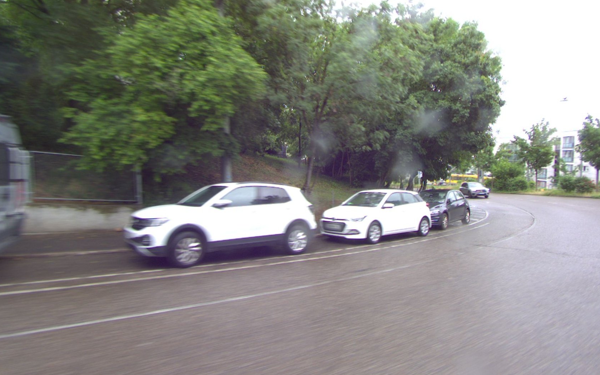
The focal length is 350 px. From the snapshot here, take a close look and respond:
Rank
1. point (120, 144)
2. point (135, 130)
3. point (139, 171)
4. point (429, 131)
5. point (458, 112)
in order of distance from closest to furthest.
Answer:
point (135, 130) < point (120, 144) < point (139, 171) < point (458, 112) < point (429, 131)

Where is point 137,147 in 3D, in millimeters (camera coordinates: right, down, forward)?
(-4313, -1017, 9277)

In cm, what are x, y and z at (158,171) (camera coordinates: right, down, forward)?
(-404, -44, 1000)

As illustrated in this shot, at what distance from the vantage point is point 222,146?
1047 centimetres

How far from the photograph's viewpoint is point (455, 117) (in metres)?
17.2

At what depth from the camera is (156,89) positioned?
8117mm

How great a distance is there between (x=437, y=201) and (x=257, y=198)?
8.71m

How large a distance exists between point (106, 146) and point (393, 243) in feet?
25.8

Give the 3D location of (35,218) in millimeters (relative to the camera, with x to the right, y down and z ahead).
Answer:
(-6328, 725, 8390)

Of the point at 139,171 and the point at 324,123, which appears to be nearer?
the point at 139,171

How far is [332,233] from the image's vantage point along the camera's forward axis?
32.4ft

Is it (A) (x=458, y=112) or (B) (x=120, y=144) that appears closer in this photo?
(B) (x=120, y=144)

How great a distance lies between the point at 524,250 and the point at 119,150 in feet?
32.3

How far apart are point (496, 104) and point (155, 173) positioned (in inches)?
625

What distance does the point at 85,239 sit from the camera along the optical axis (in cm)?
809

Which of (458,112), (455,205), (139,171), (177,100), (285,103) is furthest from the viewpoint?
(458,112)

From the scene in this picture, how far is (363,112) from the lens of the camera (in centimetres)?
1270

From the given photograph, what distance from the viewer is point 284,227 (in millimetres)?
7735

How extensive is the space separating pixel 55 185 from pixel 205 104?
5008 millimetres

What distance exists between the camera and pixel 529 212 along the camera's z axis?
18.7 metres

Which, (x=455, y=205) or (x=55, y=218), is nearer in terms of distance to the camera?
(x=55, y=218)

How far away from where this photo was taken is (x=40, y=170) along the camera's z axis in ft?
34.1

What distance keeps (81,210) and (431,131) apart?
15.8 m
